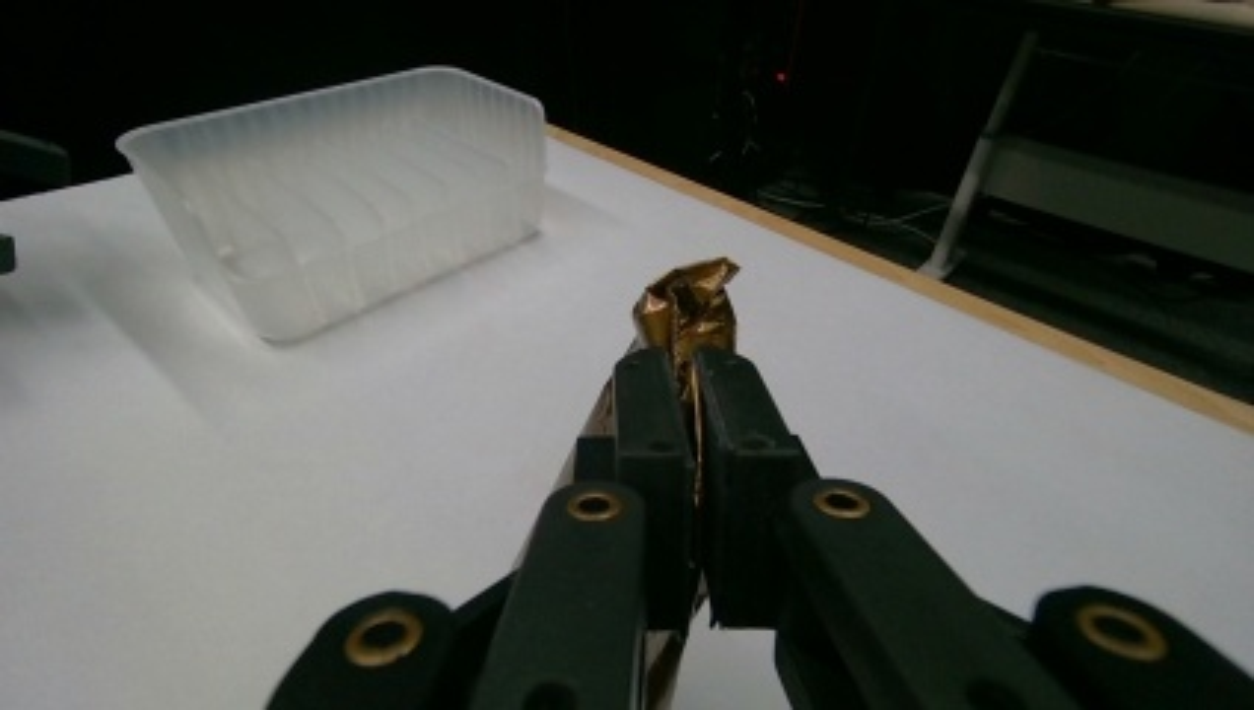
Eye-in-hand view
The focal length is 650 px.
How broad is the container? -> 229 mm
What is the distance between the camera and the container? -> 482 mm
